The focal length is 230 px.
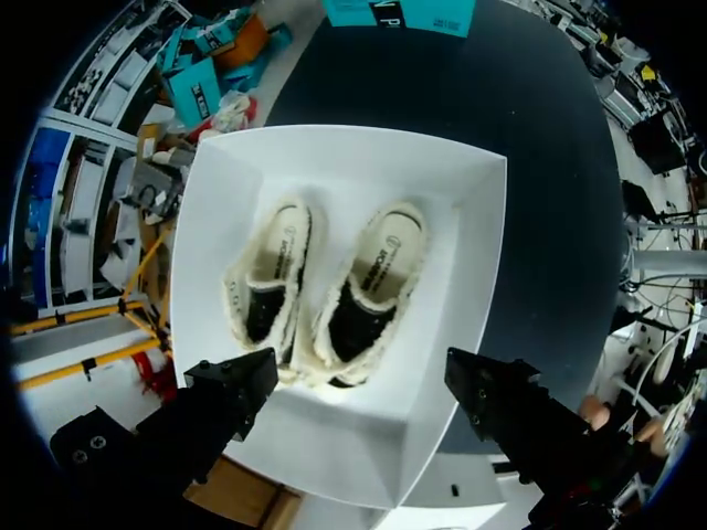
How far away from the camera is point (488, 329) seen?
0.274m

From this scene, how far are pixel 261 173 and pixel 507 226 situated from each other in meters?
0.358

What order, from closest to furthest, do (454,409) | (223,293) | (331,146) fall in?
(454,409) < (331,146) < (223,293)

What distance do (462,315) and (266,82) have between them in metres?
1.829

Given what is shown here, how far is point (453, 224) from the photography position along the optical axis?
27.8 cm

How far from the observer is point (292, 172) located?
0.295 meters

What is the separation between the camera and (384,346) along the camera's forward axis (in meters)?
0.205

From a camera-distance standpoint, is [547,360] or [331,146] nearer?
[331,146]

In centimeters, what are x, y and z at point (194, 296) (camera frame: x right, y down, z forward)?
(-19.2, 2.9, 22.0)

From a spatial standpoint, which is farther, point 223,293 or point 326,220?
point 326,220

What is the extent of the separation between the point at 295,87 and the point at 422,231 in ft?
1.119

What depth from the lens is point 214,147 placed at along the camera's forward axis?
19.9cm

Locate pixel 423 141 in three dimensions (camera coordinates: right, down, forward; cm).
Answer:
(4.8, -9.8, 15.3)

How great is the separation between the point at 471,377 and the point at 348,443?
11.84 inches

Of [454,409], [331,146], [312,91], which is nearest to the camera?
[454,409]

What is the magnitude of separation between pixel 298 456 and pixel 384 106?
509 mm

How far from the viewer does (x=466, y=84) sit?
0.260m

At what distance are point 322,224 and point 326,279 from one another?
0.237 feet

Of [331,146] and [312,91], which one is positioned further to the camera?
[312,91]

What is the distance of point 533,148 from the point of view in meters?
0.249

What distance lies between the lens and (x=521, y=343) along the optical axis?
26.6 cm

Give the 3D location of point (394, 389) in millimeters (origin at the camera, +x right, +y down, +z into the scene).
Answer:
(48, 166, 298)

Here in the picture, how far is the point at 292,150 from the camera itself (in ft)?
0.702
